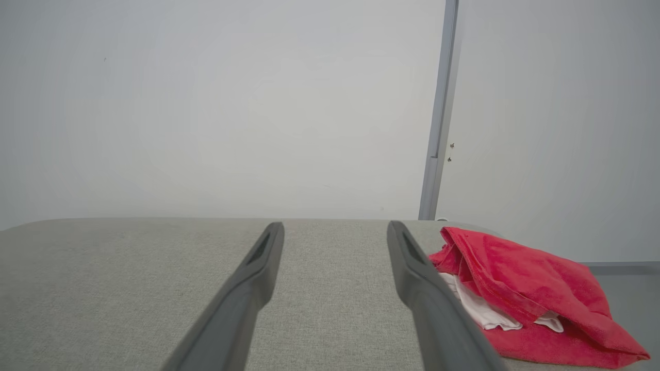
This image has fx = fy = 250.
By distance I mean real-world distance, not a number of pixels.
- distance from point (554, 177) to point (565, 172): 1.3 inches.
- point (92, 80) depth (from camera): 23.0 inches.
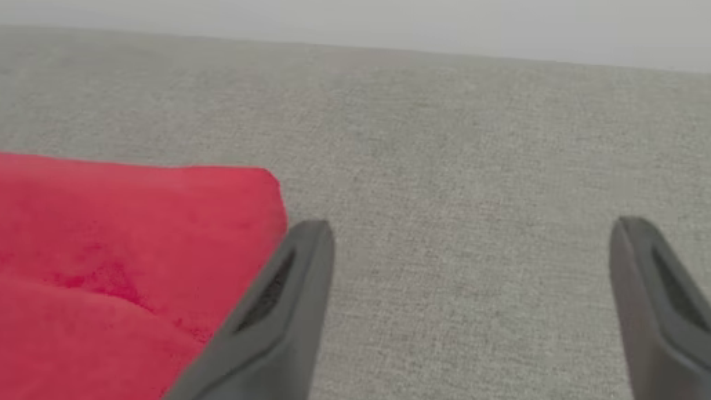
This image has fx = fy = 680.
- distance from point (497, 149) to point (403, 391): 5.7 inches.
- point (403, 391) depth (from camera): 9.4 inches.
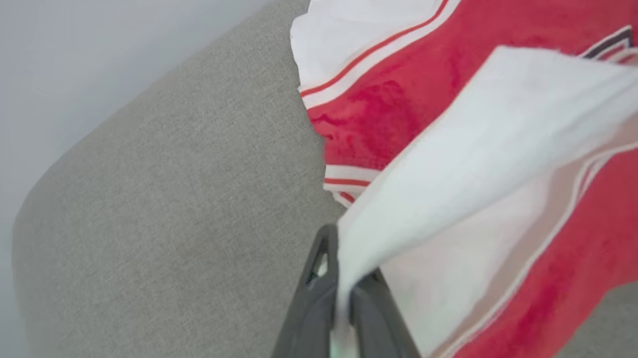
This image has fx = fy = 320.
- distance from point (62, 324) to point (561, 269): 15.0 inches.
- point (371, 147) depth (from camera): 8.1 inches.
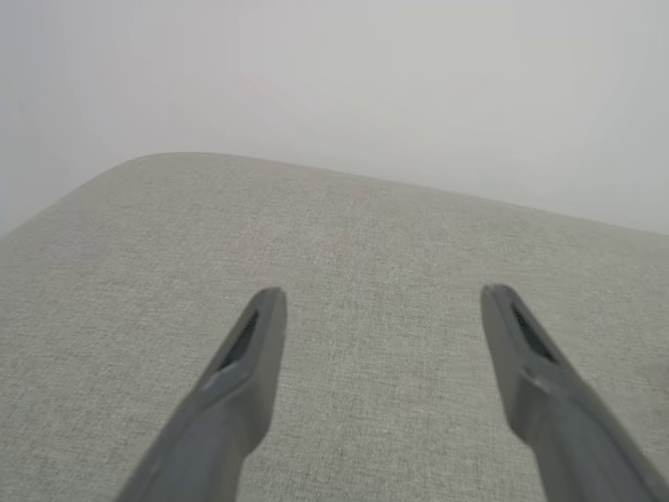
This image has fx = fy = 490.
- distance from point (66, 476) to point (191, 208): 9.3 inches.
- point (603, 227) depth (from camera): 17.5 inches.
